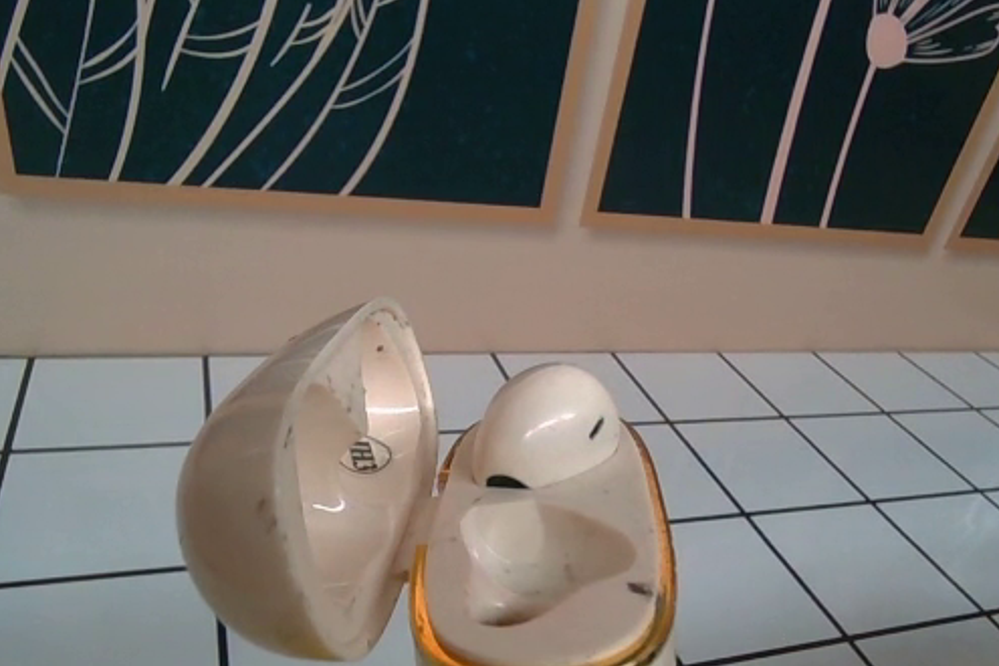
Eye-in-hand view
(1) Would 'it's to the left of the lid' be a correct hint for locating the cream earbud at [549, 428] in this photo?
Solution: No.
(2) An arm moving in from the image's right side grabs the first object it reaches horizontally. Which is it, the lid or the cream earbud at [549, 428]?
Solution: The cream earbud.
